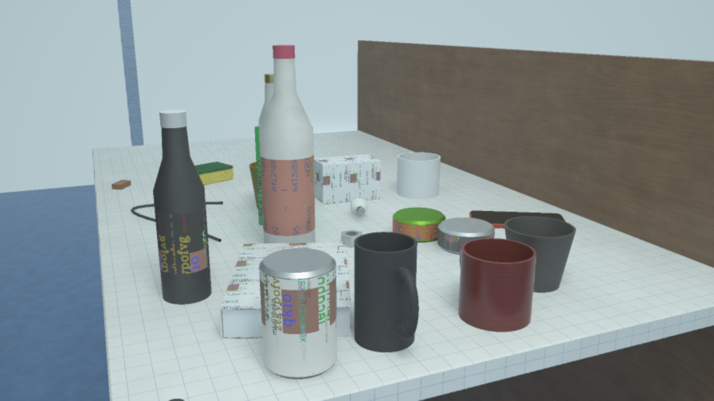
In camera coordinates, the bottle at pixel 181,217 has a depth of 728 mm.
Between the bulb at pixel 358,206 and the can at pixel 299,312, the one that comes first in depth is the can.
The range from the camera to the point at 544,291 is 791 mm.
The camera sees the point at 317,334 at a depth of 588 mm.
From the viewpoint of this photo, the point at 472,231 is 918 mm away.
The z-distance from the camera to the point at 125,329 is 695 mm.
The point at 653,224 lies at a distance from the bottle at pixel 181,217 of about 703 mm.
